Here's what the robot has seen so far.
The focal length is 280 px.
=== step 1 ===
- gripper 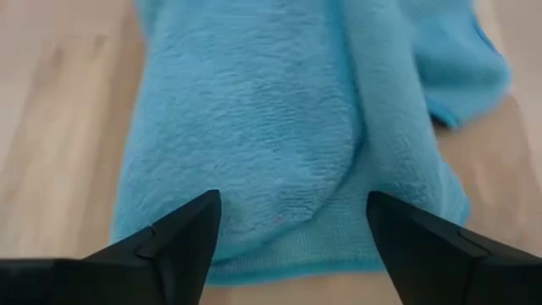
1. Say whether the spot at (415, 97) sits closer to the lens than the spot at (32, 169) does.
Yes
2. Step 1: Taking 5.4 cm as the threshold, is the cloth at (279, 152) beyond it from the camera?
Yes
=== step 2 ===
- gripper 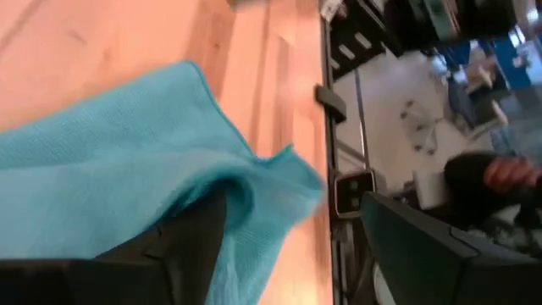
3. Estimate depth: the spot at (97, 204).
14.2 cm.
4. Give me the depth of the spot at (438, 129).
310.8 cm from the camera.
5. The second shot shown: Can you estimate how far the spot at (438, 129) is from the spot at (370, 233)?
Estimated: 355.0 cm.
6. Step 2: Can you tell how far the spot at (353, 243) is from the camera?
28.0 cm.
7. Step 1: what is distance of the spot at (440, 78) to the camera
The camera is 13.4 cm from the spot at (440, 78).
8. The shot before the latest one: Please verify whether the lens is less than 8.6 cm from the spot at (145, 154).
No
